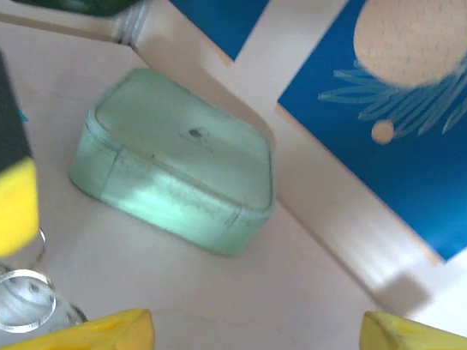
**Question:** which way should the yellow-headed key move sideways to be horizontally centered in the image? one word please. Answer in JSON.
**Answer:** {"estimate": "right"}

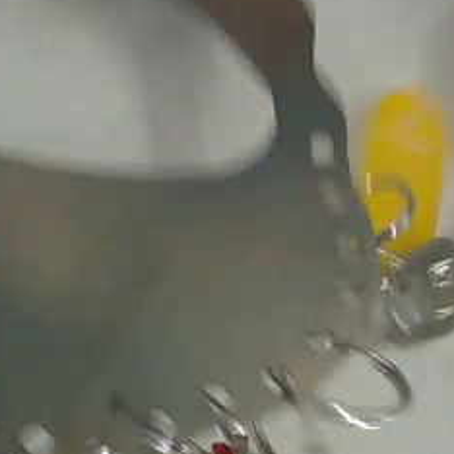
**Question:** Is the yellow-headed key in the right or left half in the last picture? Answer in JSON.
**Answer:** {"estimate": "right"}

